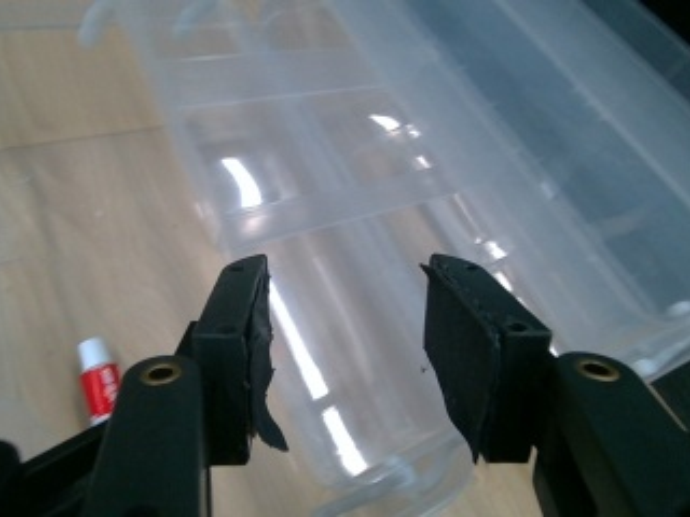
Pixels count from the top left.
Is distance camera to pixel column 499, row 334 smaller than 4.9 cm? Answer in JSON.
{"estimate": false}
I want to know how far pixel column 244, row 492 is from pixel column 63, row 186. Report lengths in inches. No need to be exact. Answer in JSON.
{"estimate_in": 9}
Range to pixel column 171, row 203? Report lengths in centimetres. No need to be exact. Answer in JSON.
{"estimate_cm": 33}
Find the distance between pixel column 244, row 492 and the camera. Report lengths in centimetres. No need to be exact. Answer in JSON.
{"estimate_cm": 25}
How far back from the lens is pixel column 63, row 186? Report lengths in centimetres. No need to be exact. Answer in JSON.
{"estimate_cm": 31}
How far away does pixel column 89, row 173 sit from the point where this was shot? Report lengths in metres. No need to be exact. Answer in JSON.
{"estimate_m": 0.32}
